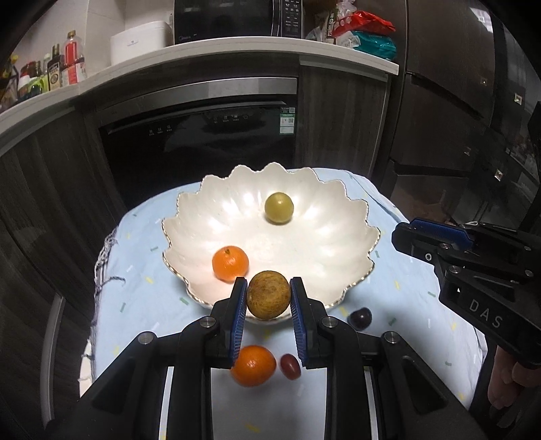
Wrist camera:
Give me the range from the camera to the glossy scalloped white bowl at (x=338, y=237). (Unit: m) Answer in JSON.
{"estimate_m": 0.299}
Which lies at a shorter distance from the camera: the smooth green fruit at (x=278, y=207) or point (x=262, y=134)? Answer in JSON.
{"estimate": "smooth green fruit at (x=278, y=207)"}
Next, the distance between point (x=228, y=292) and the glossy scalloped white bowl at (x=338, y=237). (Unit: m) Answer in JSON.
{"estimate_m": 0.177}
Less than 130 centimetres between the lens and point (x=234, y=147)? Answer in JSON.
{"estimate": true}
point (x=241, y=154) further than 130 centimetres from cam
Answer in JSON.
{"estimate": false}
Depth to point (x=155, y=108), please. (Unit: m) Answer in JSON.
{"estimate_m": 0.420}
